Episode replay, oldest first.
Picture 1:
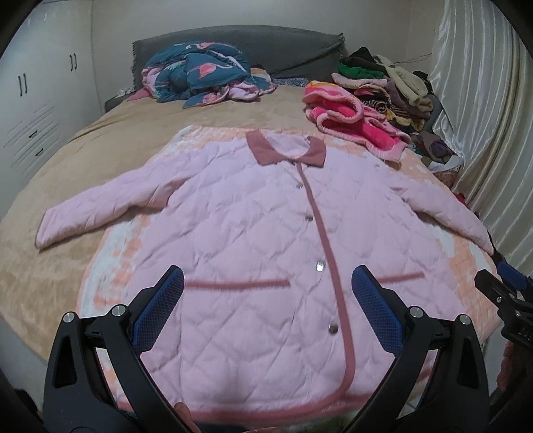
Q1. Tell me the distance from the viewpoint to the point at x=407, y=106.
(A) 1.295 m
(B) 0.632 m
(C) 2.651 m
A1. (A)

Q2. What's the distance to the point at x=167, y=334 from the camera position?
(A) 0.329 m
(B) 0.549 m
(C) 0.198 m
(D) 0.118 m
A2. (C)

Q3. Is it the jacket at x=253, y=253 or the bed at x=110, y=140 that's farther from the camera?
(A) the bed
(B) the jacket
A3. (A)

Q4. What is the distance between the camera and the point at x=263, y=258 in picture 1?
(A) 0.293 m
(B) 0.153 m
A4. (A)

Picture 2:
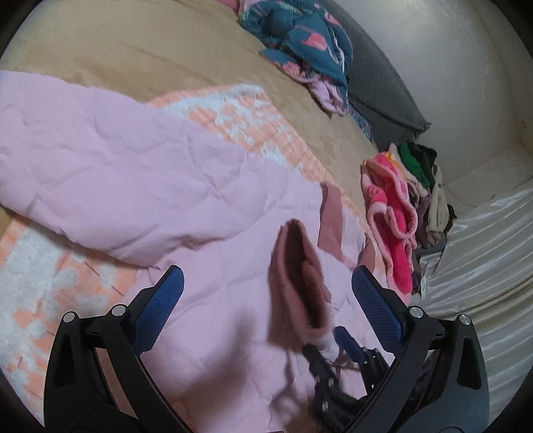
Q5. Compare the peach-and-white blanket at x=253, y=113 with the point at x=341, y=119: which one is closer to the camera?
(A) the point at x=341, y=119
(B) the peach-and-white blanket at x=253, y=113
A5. (B)

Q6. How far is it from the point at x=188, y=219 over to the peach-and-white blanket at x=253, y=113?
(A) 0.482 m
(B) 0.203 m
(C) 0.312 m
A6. (C)

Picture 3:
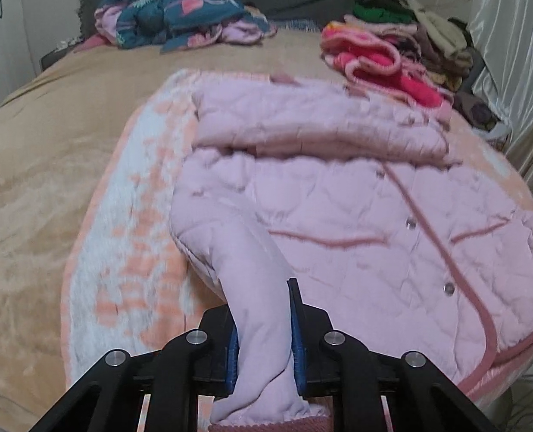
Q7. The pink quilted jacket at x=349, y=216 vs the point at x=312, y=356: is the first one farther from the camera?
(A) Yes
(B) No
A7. (A)

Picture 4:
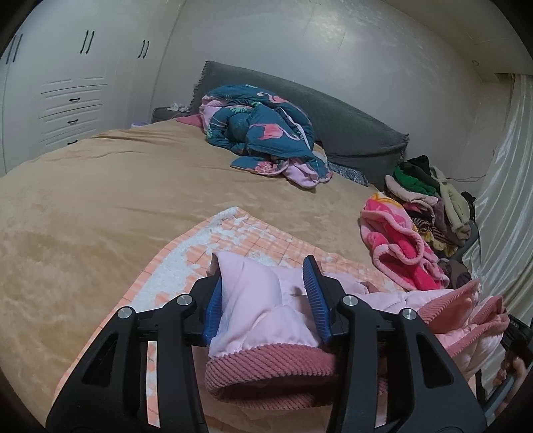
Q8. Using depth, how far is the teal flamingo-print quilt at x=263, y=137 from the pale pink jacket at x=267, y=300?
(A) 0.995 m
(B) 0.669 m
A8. (A)

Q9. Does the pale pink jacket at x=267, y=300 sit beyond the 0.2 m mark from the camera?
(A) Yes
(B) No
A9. (B)

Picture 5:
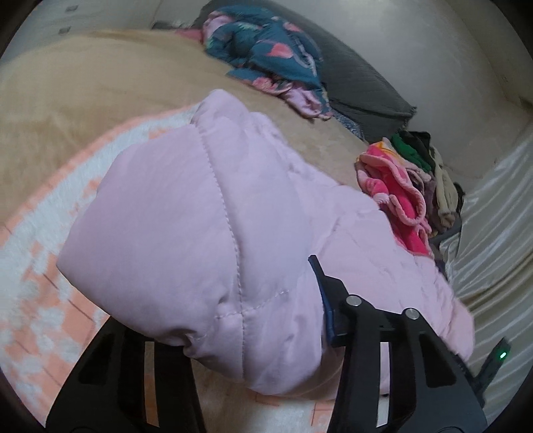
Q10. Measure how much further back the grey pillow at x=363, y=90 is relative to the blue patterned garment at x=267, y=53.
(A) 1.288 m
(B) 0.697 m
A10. (B)

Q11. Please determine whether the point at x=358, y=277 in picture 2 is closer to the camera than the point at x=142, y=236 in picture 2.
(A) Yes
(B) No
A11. (A)

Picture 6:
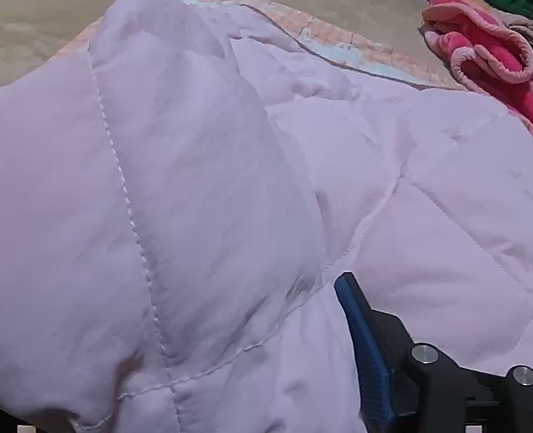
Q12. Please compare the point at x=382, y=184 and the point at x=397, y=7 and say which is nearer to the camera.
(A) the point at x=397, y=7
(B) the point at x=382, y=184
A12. (B)

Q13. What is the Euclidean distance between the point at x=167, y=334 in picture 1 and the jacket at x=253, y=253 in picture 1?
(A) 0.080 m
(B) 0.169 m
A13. (B)

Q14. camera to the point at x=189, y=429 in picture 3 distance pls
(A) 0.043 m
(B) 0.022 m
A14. (A)

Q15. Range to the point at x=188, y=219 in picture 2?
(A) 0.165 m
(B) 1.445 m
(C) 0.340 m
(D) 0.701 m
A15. (A)

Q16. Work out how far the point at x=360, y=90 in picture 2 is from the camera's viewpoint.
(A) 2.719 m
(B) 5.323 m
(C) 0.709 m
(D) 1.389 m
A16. (D)

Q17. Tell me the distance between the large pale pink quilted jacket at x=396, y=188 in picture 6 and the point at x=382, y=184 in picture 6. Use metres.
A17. 0.006 m

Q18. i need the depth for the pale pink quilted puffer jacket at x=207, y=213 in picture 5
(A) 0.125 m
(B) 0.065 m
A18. (B)

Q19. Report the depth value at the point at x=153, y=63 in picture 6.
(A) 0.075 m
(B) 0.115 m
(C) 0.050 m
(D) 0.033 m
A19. (A)

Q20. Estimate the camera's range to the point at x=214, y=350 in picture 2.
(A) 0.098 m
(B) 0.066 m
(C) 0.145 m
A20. (C)

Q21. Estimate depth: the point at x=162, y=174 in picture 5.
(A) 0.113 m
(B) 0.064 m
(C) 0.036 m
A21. (B)

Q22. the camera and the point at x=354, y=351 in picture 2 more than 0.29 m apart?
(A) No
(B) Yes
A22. (A)

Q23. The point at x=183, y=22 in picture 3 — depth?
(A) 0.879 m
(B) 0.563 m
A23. (A)

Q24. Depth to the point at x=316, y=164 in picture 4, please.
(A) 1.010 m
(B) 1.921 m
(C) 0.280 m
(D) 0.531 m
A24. (A)

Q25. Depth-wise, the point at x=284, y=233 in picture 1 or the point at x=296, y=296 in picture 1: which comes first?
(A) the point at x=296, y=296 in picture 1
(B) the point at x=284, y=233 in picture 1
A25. (A)

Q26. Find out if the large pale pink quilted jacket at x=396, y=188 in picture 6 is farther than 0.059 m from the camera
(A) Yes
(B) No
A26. (A)

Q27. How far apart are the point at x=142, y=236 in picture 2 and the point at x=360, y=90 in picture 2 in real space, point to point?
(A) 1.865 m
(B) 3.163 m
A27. (A)

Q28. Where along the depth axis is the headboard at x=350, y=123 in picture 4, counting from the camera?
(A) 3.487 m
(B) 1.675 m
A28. (B)

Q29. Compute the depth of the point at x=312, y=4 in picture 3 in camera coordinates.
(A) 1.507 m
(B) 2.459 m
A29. (A)

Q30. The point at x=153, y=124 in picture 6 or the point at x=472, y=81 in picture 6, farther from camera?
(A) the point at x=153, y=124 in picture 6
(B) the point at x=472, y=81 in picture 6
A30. (B)

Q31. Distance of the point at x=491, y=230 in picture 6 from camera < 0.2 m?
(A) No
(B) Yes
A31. (B)

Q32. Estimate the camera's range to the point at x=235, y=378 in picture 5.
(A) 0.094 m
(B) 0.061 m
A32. (B)

